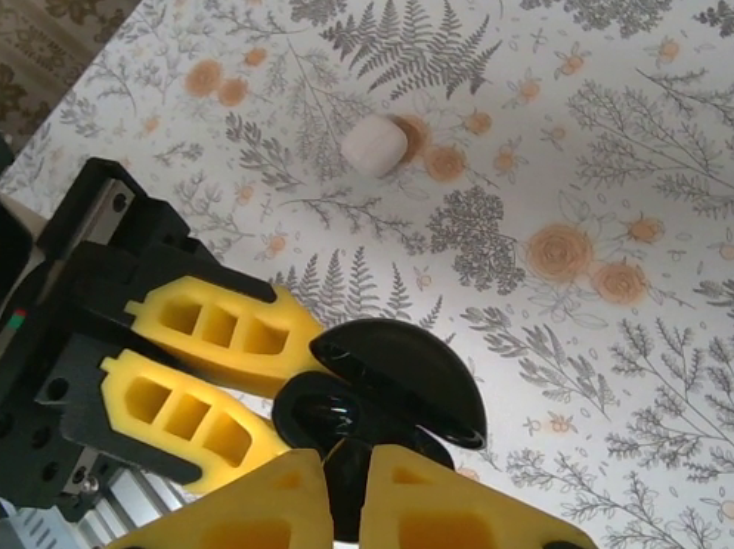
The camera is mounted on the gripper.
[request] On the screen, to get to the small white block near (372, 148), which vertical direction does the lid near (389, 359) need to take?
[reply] Up
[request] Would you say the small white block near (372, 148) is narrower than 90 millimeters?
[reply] Yes
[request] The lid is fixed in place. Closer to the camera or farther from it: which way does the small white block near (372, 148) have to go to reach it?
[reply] Closer
